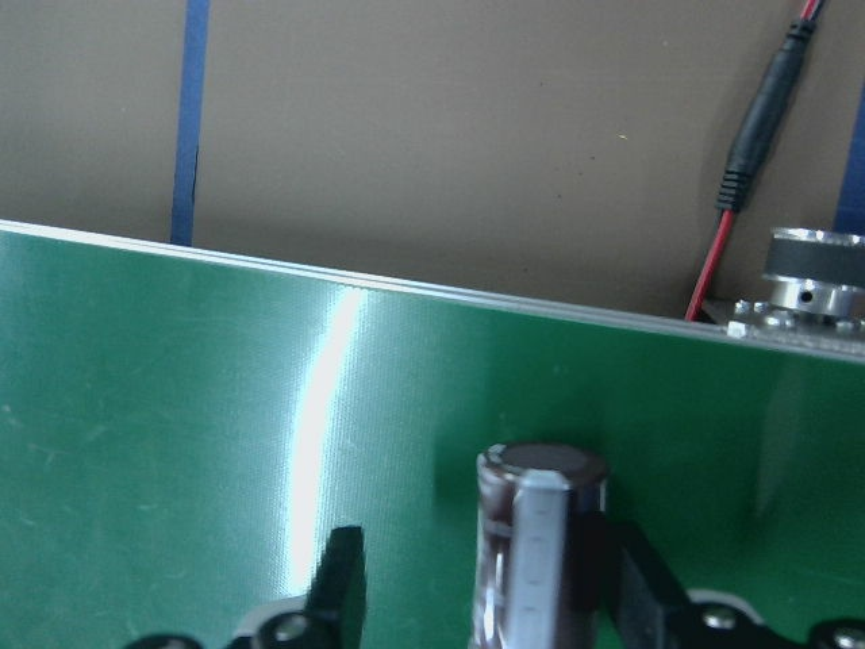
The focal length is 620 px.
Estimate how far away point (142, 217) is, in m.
0.266
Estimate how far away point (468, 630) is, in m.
0.174
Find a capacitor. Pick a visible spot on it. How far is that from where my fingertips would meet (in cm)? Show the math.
Where the fingertips would meet: at (483, 555), depth ≈ 16.0 cm
Capacitor: at (542, 506), depth ≈ 14.2 cm
Forward = object depth - fingertip depth = 14.2 - 16.0 = -1.8 cm
Right of the fingertips ≈ 1.2 cm
Down from the fingertips ≈ -1.8 cm
Total distance = √(forward² + right² + down²) = √((-1.8)² + 1.2² + (-1.8)²) = 2.8 cm
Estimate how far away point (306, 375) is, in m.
0.182
